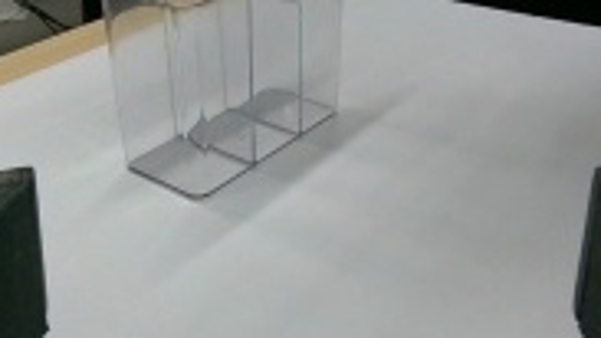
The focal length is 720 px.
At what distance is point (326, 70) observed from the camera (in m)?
0.42

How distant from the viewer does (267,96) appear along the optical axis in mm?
379

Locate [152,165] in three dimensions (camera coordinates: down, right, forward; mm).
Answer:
(-2, -79, 375)

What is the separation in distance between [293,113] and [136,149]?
0.302ft

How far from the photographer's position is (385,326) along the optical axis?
0.951 feet

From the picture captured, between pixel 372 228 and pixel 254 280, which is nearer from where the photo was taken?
pixel 254 280

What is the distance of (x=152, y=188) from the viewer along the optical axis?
374mm

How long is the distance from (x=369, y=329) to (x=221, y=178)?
4.85 inches

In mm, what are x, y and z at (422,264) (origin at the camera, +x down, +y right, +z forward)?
(43, 54, 324)

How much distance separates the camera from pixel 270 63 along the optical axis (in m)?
0.37

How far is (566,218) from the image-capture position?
0.36m

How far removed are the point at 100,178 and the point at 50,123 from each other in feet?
0.26

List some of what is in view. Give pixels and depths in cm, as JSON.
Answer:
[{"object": "organiser", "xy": [224, 60], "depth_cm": 34.1}]

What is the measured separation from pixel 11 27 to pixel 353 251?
174.1cm

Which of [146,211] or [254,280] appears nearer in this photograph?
[254,280]

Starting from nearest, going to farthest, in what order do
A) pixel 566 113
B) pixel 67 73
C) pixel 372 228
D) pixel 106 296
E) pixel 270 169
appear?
1. pixel 106 296
2. pixel 372 228
3. pixel 270 169
4. pixel 566 113
5. pixel 67 73

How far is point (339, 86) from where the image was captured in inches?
19.09

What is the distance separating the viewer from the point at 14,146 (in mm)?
411
